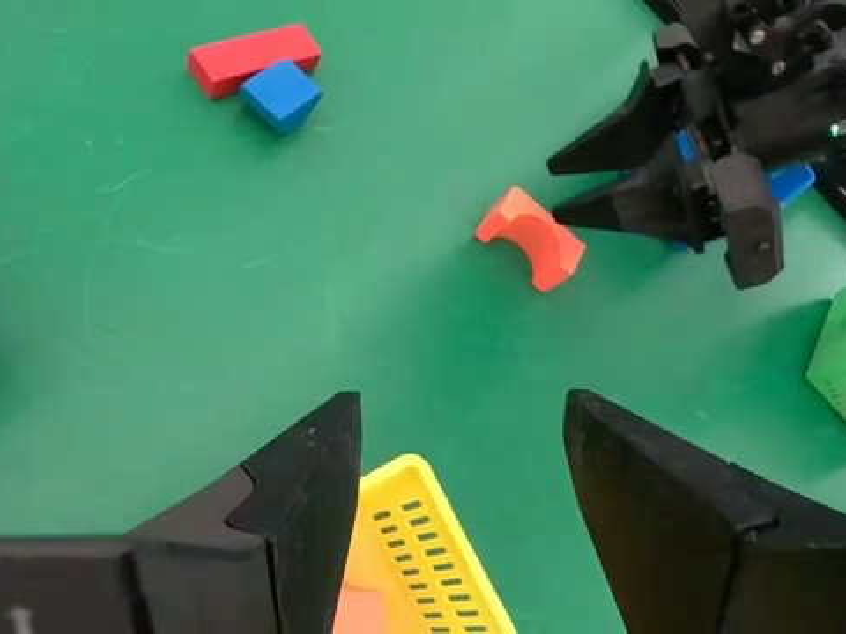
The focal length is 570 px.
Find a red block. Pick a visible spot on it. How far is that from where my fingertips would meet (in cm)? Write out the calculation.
Where the fingertips would meet: at (463, 422), depth: about 11.0 cm
Red block: at (222, 62), depth: about 31.4 cm
Forward = object depth - fingertip depth = 31.4 - 11.0 = 20.4 cm
Right of the fingertips: about -11.4 cm
Down from the fingertips: about -16.3 cm
Straight-line distance = sqrt(forward^2 + right^2 + down^2) = sqrt(20.4^2 + (-11.4)^2 + (-16.3)^2) = 28.5 cm
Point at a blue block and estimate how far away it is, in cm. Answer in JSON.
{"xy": [282, 94], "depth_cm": 31.3}
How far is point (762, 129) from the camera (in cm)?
26.7
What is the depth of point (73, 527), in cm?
21.9
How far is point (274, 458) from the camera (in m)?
0.07
